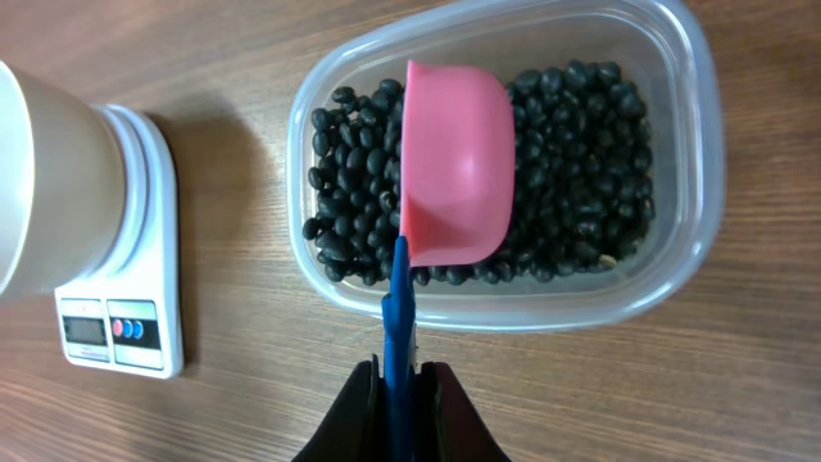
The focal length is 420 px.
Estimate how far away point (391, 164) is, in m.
0.173
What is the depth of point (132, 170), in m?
0.300
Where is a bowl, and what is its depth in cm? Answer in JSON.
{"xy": [503, 36], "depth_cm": 16.1}
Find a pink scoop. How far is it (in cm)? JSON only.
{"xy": [457, 117], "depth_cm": 13.0}
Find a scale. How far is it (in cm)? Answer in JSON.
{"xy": [118, 303], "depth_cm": 33.1}
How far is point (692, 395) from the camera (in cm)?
18.1
